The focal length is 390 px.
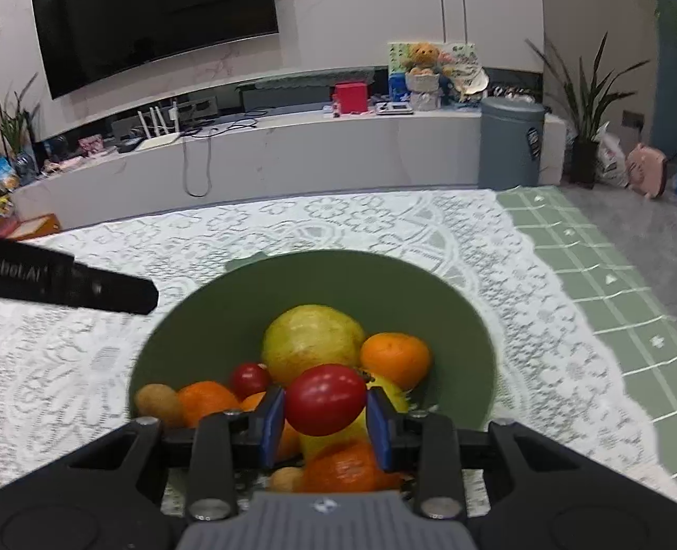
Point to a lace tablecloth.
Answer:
(70, 348)

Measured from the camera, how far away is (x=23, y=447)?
23.0 centimetres

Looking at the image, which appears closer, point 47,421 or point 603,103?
point 47,421

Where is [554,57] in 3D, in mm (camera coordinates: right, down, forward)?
(997, -1022, 1419)

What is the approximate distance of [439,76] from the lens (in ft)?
4.932

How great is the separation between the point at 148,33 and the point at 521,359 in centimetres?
184.3

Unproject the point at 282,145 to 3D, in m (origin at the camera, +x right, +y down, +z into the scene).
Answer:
(-0.219, -0.520, 1.516)

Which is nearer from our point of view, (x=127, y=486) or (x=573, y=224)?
(x=127, y=486)

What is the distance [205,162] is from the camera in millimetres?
1548

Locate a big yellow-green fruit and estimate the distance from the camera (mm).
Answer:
[312,340], 240 mm

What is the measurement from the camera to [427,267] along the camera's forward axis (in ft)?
1.287

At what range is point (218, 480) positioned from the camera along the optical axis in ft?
0.204

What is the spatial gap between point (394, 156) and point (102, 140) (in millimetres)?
1506

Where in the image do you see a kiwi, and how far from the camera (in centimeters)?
[157,404], 17.7 centimeters

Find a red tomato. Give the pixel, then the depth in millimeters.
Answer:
(325, 404), 136 millimeters

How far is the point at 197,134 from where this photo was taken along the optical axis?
1.557m

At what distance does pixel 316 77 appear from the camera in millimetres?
1625

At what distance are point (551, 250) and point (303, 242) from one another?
0.287m

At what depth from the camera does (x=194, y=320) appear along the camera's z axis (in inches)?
9.73

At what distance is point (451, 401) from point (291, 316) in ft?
0.373

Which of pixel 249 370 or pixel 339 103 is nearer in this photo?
pixel 249 370
